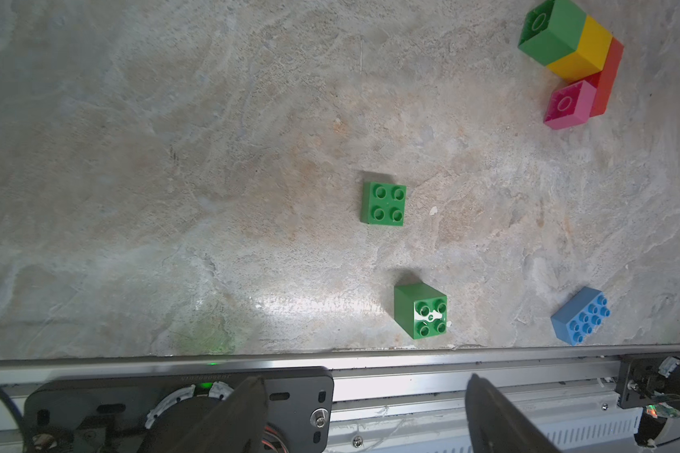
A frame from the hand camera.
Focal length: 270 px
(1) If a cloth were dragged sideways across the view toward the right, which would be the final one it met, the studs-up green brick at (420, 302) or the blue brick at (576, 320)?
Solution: the blue brick
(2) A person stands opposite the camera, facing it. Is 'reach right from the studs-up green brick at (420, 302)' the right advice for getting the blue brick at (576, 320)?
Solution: no
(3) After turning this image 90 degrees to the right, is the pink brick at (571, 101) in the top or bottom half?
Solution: bottom
